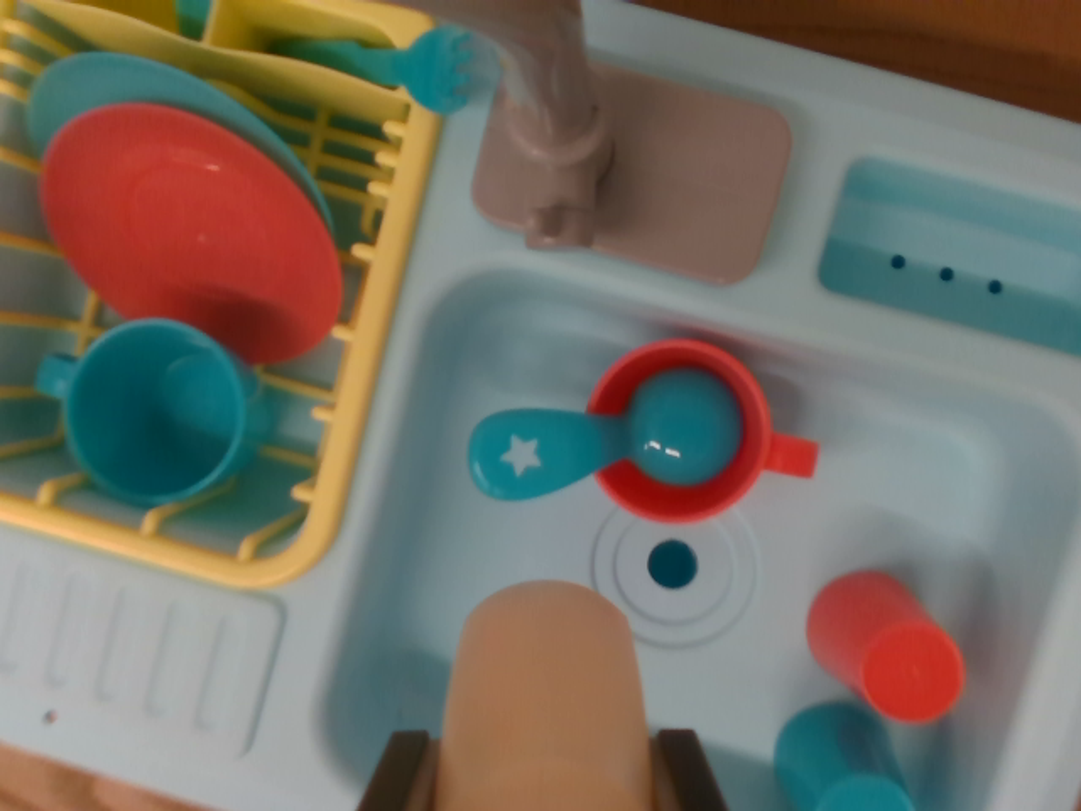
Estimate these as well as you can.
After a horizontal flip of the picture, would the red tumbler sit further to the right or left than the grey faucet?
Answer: left
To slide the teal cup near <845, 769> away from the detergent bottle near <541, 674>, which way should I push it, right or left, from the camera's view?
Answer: right
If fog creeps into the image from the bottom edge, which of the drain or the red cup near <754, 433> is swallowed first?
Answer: the drain
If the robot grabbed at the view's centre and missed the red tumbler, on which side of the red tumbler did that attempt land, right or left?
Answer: left
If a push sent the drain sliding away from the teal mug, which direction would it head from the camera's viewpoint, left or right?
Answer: right
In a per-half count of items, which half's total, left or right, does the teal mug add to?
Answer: left
